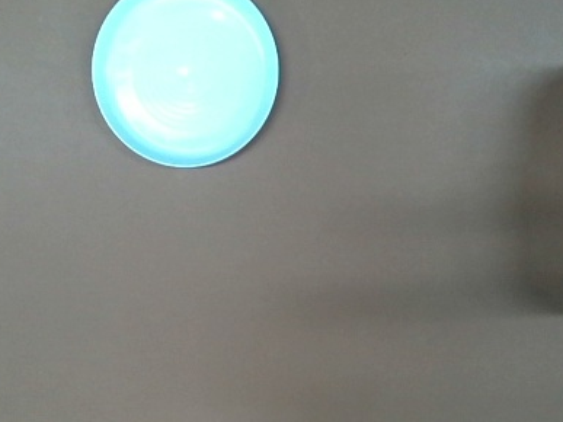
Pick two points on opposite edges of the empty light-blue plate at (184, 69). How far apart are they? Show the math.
True size ~ 18.7 cm
Opposite edges: (92, 70), (280, 70)
Apparent size = 280 - 92 = 188 px
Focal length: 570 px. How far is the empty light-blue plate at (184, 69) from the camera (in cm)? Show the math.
Depth = focal length * true size / apparent size = 570 * 18.7 / 188 = 56.7 cm
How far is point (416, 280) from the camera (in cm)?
60.2
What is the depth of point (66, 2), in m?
0.565
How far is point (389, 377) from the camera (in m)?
0.622
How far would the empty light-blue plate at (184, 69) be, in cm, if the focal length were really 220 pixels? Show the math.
Depth = focal length * true size / apparent size = 220 * 18.7 / 188 = 21.9 cm
